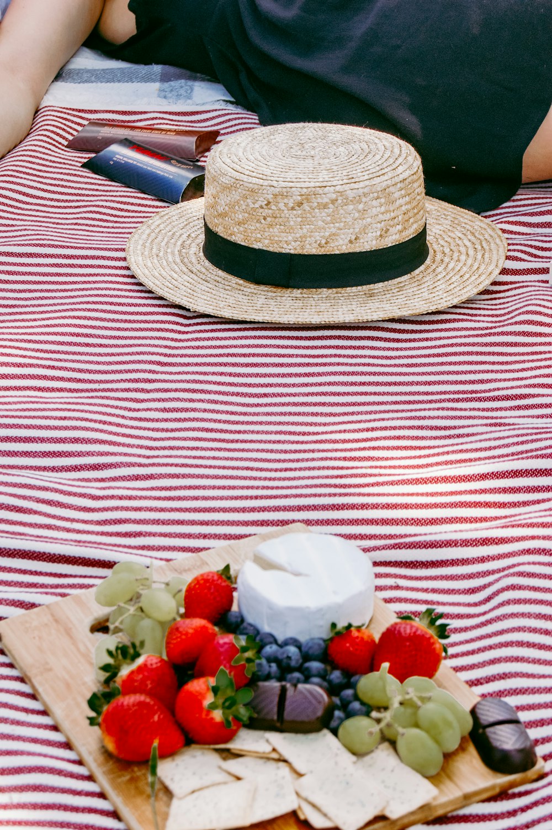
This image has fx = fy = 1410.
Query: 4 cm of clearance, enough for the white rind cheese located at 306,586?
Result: No
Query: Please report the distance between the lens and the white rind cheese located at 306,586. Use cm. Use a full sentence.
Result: Looking through the camera, the white rind cheese located at 306,586 is about 82.7 cm away.
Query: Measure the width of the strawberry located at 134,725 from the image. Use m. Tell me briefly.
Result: Measured across, the strawberry located at 134,725 comes to 0.038 m.
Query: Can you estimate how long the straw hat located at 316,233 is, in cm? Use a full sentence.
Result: Tip to tip, the straw hat located at 316,233 measures about 31.2 cm.
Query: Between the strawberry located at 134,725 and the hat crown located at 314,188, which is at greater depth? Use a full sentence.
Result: Of the strawberry located at 134,725 and the hat crown located at 314,188, the one with the larger depth is the hat crown.
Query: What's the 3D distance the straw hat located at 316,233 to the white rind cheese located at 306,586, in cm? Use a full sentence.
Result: Taking depth into account, the straw hat located at 316,233 and the white rind cheese located at 306,586 are 41.9 cm apart.
